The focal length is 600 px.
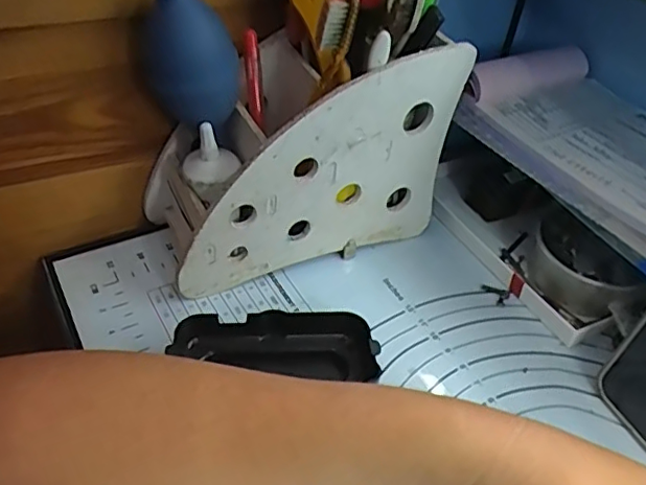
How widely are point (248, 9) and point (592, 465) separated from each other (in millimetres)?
288

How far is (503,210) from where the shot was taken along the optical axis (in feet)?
1.479

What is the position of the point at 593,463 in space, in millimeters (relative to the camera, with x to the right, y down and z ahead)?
(96, 78, 211)

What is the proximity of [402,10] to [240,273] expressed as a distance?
18.1 centimetres

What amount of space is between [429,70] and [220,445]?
22.9 cm

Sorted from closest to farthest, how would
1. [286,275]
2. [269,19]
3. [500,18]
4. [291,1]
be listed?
[291,1] → [269,19] → [286,275] → [500,18]

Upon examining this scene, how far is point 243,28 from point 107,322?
190 mm

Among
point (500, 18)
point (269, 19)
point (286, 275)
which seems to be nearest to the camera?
point (269, 19)

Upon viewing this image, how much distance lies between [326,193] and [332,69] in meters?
0.081

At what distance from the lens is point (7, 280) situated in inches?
15.26

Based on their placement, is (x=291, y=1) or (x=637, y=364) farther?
(x=637, y=364)

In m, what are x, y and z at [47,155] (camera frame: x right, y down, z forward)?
(-0.161, -0.051, 0.350)

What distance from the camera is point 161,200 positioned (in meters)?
0.396

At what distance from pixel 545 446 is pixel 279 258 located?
21.0cm

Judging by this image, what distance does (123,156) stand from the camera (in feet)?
1.221

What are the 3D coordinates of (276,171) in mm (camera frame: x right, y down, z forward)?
(-26, -39, 333)

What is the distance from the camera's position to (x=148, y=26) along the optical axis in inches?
11.61

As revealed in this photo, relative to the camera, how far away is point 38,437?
23.6 cm

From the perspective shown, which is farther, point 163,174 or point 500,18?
point 500,18

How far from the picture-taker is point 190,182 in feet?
1.146

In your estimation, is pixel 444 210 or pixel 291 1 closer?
pixel 291 1

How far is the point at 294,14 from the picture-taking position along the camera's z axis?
33.4 centimetres

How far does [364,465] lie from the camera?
227mm
